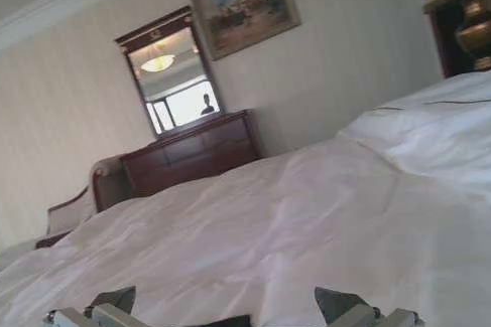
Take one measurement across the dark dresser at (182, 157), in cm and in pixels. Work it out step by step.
Real span ≈ 112.0 cm
Edges: (128, 175), (253, 134)
Apparent span = √((253 − 128)² + (175 − 134)²) = 132 px
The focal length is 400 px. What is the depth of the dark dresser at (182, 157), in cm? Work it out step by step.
Distance = focal length × real span ÷ apparent span = 400 × 112.0 ÷ 132 = 339.4 cm
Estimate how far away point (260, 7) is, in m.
3.290
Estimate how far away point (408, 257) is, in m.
0.385
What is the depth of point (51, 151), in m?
3.994
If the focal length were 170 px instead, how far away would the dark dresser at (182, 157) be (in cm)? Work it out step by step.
Distance = focal length × real span ÷ apparent span = 170 × 112.0 ÷ 132 = 144.2 cm
